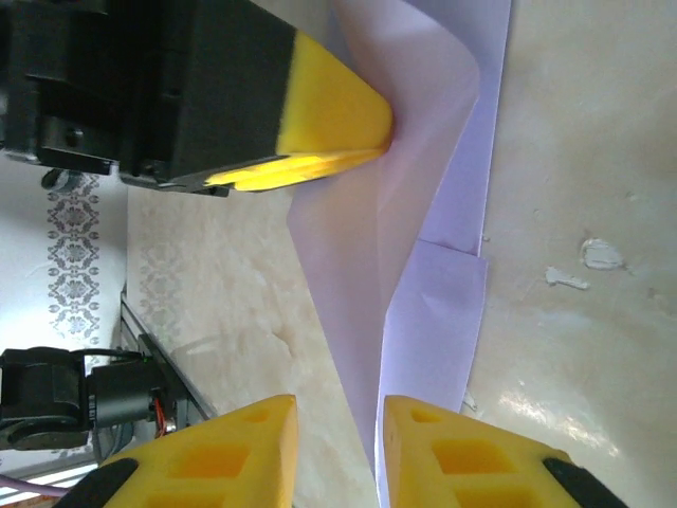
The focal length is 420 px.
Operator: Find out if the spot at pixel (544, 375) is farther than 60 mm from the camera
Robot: yes
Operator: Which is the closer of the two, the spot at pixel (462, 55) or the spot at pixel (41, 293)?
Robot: Going with the spot at pixel (462, 55).
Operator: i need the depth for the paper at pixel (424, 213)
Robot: 137 mm.
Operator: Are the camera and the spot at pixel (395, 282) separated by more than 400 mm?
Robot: no
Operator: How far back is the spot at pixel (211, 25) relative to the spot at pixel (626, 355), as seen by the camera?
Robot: Around 28 mm, I think.
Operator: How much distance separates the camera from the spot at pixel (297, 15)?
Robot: I'd estimate 203 mm.
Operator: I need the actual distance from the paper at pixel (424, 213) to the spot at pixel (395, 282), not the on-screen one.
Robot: They're about 28 mm apart.
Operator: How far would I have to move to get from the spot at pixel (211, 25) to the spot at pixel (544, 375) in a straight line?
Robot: I'd say 131 mm.
